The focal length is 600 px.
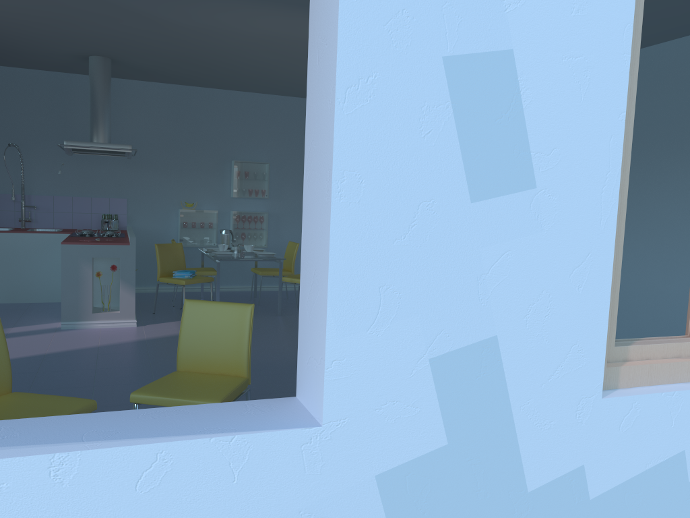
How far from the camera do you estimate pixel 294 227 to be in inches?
308

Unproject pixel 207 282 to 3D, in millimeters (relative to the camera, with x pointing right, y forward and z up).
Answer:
(-1385, 6034, -235)

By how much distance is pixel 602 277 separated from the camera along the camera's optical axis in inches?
58.9

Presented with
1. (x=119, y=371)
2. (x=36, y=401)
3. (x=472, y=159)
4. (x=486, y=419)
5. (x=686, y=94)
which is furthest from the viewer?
(x=686, y=94)

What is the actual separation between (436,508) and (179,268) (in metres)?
5.14

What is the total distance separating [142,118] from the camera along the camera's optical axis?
7038 millimetres

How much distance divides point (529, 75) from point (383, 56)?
36 centimetres

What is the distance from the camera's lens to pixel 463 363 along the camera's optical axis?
1377 millimetres

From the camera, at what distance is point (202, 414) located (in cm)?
131

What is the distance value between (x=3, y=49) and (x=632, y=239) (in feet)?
19.3

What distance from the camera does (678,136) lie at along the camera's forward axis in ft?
14.2

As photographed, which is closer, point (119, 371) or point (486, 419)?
point (486, 419)

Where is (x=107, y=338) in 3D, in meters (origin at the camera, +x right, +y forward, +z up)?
(-1.94, 4.89, -0.65)

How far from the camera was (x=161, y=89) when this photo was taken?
7.08m

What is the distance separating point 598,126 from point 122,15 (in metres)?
4.04

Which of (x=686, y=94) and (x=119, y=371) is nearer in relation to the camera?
(x=119, y=371)

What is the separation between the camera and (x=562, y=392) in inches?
58.6

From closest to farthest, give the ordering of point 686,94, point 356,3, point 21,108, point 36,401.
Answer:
1. point 356,3
2. point 36,401
3. point 686,94
4. point 21,108

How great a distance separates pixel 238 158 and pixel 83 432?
655 centimetres

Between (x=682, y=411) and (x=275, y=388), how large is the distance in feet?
8.42

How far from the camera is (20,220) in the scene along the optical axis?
6.57 meters

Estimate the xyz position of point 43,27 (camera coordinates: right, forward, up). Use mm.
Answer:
(-2464, 4883, 1886)

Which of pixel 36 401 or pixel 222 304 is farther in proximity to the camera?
pixel 222 304
